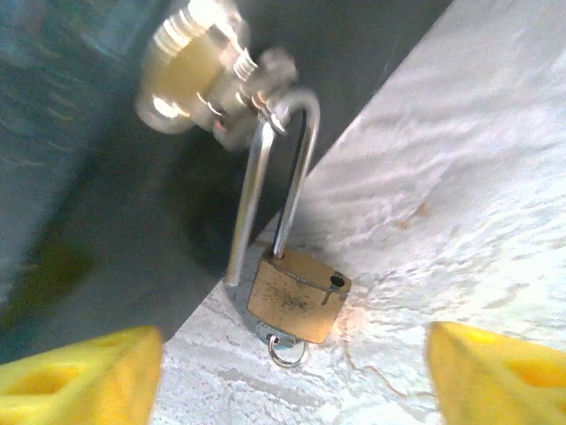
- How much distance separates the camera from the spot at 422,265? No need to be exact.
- The distance from the camera to the spot at 422,265 is 4 in.
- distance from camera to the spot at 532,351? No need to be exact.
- In this image, the depth of the spot at 532,351 is roughly 3 in.
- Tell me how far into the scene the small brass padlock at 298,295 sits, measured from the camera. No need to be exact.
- Relative to the camera, the small brass padlock at 298,295 sits at a depth of 4 in.
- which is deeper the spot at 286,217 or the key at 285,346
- Measured from the camera, the farther of the spot at 286,217 and the key at 285,346 is the key at 285,346.
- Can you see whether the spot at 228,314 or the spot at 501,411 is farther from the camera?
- Between the spot at 228,314 and the spot at 501,411, the more distant from the lens is the spot at 228,314.
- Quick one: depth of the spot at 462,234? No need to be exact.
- The camera sees the spot at 462,234 at a depth of 4 in.
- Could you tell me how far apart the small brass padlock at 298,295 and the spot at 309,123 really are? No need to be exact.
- The distance separating the small brass padlock at 298,295 and the spot at 309,123 is roughly 2 in.
